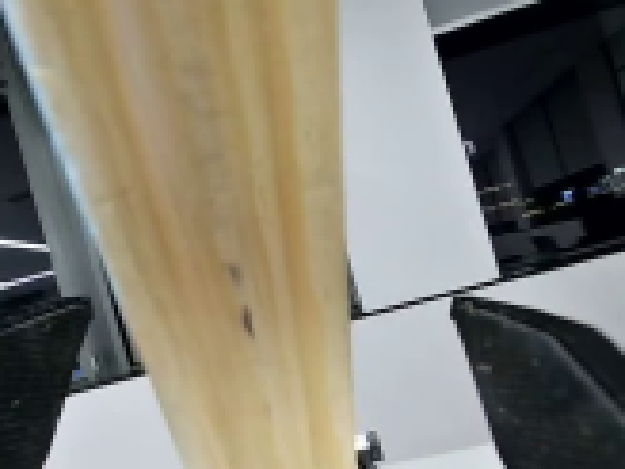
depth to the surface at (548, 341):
6.8 cm
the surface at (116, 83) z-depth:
5.3 cm
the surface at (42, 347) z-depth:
7.5 cm
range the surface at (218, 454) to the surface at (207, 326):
3.0 cm
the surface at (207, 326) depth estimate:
7.1 cm
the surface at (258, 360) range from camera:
7.5 cm
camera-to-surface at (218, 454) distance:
8.0 cm
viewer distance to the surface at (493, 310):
8.5 cm
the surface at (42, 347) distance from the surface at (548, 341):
9.1 cm
